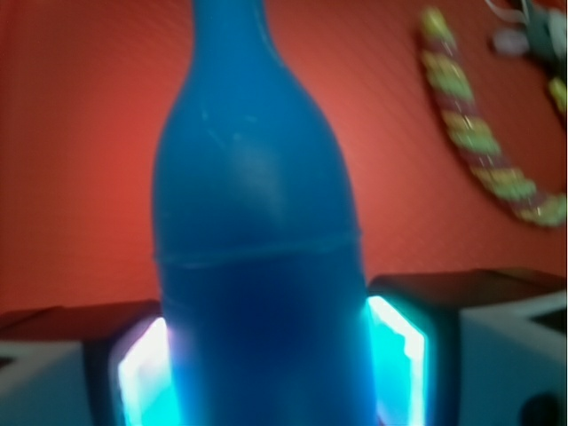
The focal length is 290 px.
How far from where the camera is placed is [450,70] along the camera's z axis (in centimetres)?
15.3

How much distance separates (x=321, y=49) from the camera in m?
0.161

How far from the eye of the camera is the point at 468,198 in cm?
15.8

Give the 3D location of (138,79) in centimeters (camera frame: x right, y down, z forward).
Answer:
(-7.7, -8.0, 16.5)

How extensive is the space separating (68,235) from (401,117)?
20.4 cm

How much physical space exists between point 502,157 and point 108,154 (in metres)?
0.225

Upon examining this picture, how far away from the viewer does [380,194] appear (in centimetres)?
16.0

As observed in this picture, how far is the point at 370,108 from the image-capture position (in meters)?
0.160

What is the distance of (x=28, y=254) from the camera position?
0.557 ft

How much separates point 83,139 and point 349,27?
16.7cm

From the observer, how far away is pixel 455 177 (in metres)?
0.158

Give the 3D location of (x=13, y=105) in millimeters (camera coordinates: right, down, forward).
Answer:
(-163, -71, 169)

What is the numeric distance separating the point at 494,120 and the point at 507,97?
1.7cm

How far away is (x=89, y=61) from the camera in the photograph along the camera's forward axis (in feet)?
0.546

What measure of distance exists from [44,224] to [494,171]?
0.263m

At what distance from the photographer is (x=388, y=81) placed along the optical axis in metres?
0.159

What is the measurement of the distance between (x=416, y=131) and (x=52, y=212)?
217mm

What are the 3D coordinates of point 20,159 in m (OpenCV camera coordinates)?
(-0.155, -0.036, 0.169)
